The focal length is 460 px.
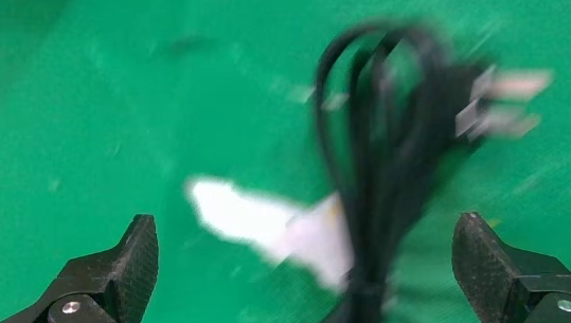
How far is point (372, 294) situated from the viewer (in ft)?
0.699

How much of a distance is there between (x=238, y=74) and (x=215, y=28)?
29 mm

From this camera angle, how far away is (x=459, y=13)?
22.0cm

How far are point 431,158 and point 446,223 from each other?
0.102 feet

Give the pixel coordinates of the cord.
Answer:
[377,199]

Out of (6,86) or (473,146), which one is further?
(6,86)

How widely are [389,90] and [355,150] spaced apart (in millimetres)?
32

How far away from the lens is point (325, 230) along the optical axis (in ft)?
0.742

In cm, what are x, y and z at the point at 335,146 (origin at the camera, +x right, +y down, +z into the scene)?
(2.4, -0.7, 22.7)

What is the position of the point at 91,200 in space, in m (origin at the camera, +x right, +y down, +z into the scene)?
(-0.111, 0.023, 0.260)

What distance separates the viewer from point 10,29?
28.4 centimetres

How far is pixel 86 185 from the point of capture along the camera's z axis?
0.858 ft

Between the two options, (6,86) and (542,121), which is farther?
(6,86)

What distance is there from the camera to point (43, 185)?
0.269 metres

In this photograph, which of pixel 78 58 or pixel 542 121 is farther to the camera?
pixel 78 58

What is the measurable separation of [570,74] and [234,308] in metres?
0.192

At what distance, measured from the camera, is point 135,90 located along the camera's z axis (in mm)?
259

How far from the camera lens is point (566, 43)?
20.8cm
